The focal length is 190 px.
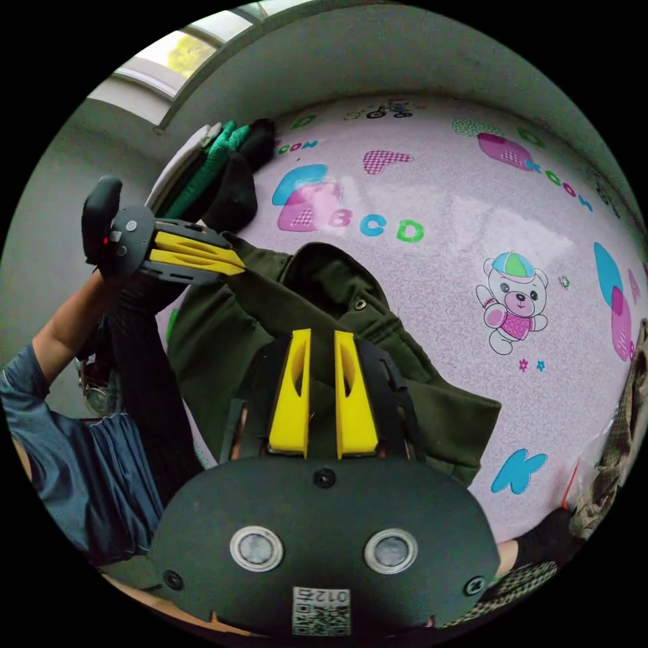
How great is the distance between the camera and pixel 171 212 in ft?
1.247

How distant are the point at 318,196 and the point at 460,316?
279 mm

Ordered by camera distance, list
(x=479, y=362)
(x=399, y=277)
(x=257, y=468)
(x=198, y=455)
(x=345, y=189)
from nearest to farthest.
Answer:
(x=257, y=468), (x=479, y=362), (x=399, y=277), (x=345, y=189), (x=198, y=455)

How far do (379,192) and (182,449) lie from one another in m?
0.601

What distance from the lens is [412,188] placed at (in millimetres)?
205

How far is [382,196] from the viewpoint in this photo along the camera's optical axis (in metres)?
0.223

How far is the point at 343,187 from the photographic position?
0.252 meters

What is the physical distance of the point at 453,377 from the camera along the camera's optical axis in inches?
6.63

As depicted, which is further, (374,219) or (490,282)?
(374,219)

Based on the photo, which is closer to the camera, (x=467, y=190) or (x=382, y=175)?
(x=467, y=190)

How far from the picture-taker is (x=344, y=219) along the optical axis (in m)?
0.244

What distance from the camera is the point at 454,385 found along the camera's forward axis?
16.7 cm

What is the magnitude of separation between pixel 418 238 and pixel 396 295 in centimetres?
8.0

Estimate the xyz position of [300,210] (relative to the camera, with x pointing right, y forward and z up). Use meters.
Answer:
(-0.043, 0.282, 0.204)

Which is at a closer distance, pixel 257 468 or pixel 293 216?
pixel 257 468

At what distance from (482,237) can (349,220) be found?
177mm

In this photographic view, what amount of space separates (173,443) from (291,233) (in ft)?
1.565

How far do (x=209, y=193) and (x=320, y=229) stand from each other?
15.56 inches

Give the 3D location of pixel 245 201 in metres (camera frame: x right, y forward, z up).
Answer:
(-0.157, 0.301, 0.253)

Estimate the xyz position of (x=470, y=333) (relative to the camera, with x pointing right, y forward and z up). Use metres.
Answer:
(0.153, 0.165, -0.003)

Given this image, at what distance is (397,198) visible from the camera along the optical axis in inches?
8.42

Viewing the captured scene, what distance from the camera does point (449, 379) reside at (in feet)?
0.559

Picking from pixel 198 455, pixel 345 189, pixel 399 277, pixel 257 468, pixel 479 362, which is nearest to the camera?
pixel 257 468
